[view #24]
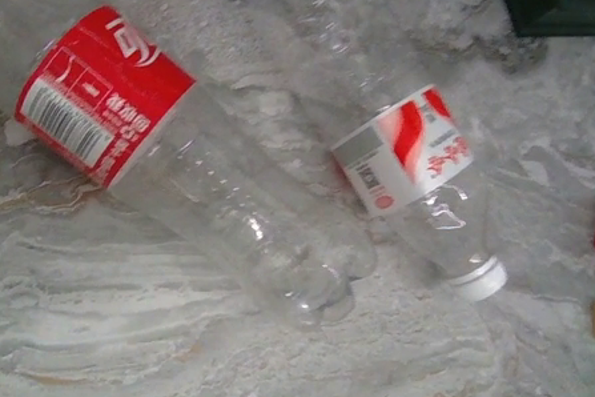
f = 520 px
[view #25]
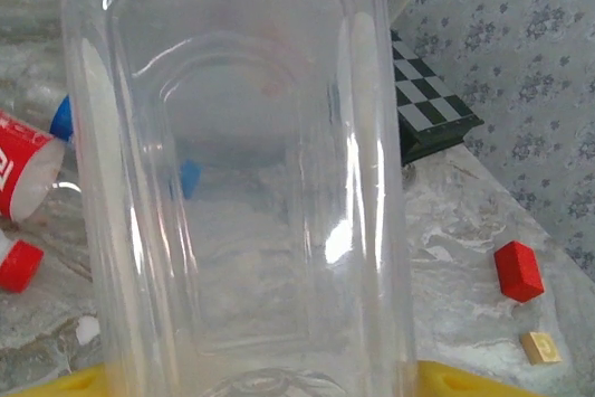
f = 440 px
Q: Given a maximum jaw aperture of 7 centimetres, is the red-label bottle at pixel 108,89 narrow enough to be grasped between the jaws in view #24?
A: Yes.
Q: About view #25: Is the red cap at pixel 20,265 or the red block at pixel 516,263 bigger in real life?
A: The red block.
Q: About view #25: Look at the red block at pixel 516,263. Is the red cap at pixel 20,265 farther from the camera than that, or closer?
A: Closer.
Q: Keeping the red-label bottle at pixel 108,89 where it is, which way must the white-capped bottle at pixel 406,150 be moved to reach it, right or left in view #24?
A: Left.
